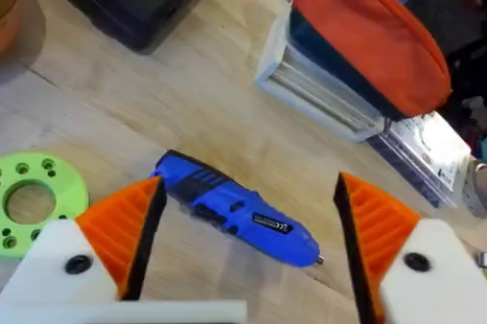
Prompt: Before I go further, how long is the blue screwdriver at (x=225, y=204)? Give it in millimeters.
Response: My estimate is 203 mm.

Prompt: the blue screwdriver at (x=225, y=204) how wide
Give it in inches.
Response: Looks like 1.9 in.

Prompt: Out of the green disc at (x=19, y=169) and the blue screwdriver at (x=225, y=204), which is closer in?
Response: the green disc

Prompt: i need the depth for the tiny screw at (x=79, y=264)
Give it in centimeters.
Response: Its depth is about 12.0 cm.

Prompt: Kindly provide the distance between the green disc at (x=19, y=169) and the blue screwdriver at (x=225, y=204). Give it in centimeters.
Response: ~18.2 cm

